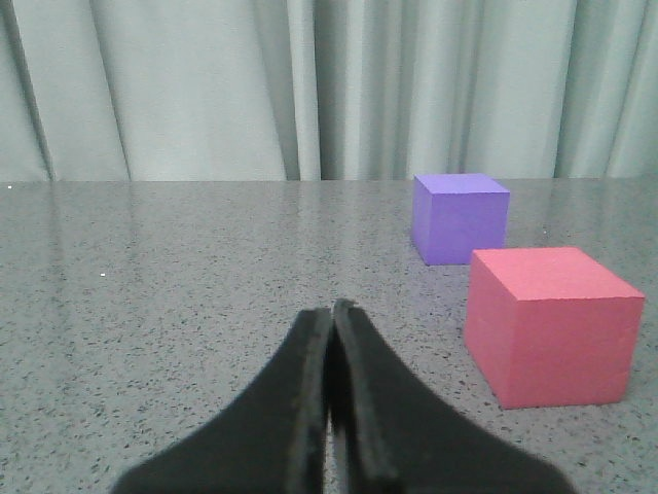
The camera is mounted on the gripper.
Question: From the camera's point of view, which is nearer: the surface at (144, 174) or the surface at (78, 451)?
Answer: The surface at (78, 451).

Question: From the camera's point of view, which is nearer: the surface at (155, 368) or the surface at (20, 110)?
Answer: The surface at (155, 368).

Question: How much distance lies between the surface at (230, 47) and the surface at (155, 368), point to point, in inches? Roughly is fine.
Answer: 17 in.

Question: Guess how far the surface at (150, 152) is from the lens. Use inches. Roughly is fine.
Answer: 25 in.

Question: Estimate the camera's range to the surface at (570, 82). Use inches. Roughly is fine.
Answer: 26 in.

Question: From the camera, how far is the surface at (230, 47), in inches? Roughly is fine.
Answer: 24 in.

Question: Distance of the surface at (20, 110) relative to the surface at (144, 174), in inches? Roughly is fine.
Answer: 6 in.

